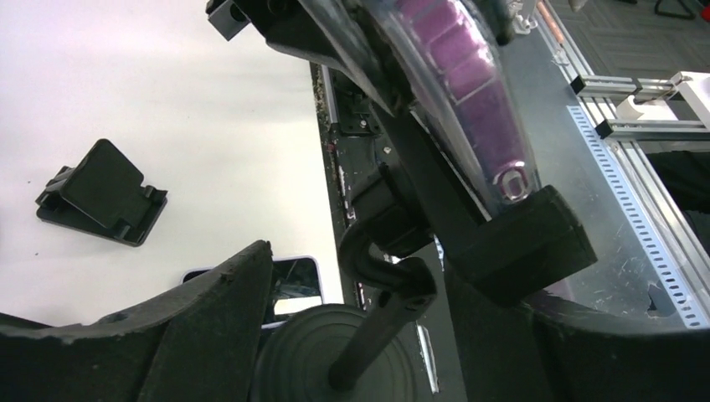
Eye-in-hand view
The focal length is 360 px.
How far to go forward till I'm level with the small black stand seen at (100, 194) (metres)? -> 0.149
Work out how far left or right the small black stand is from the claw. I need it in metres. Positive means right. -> -0.251
